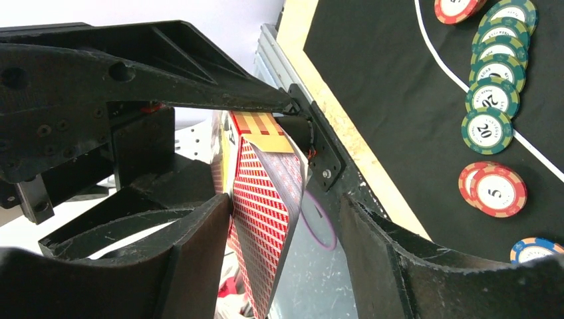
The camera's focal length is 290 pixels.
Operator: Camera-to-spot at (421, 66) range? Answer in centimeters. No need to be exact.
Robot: 29 centimetres
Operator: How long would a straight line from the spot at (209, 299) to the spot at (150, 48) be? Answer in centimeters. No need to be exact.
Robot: 13 centimetres
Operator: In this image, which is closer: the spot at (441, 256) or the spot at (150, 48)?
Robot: The spot at (441, 256)
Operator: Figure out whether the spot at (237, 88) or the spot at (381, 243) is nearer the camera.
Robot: The spot at (381, 243)
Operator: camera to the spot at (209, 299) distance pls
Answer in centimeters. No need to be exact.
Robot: 11 centimetres
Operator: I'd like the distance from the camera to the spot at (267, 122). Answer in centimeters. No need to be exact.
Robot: 14 centimetres
